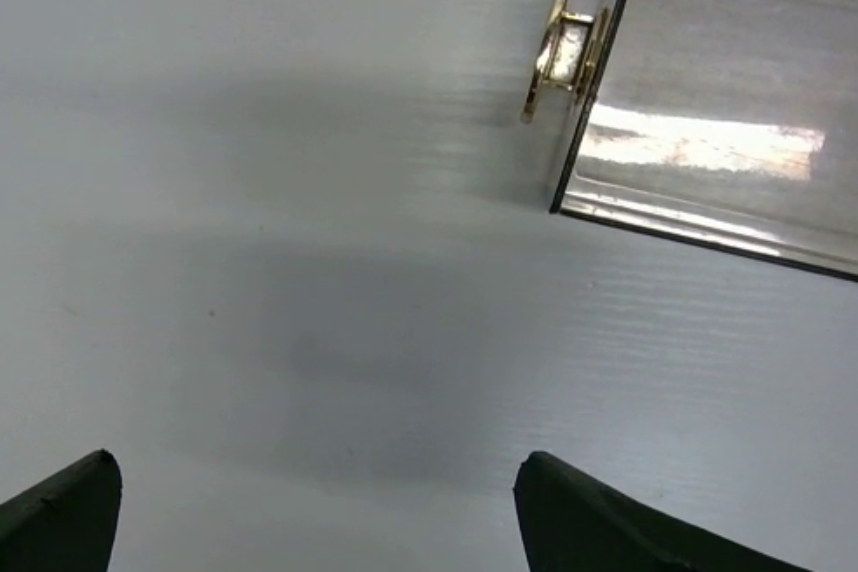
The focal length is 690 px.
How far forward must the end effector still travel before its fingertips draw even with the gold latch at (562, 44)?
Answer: Close to 10.0 cm.
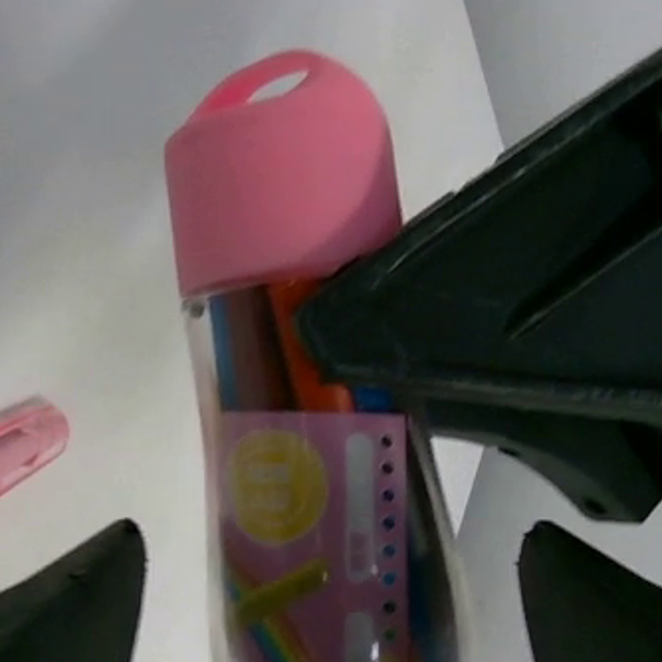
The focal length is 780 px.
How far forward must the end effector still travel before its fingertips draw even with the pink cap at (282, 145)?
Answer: Close to 3.4 cm.
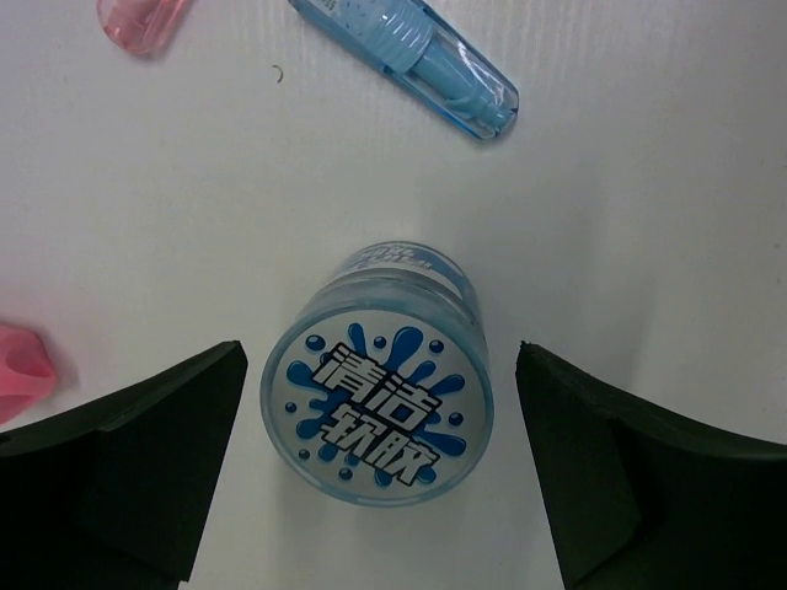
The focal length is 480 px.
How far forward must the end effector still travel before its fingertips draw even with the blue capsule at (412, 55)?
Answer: Close to 7.5 cm.
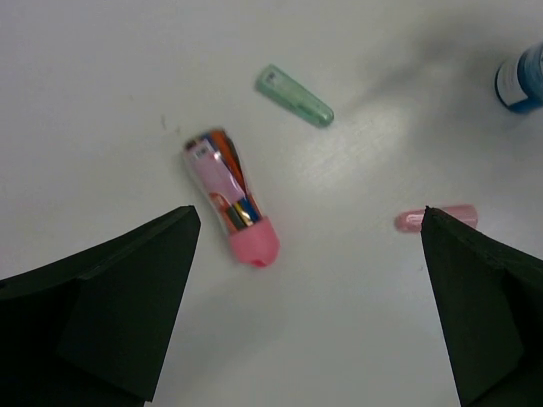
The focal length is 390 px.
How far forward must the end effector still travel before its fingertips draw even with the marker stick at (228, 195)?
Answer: Close to 12.2 cm.
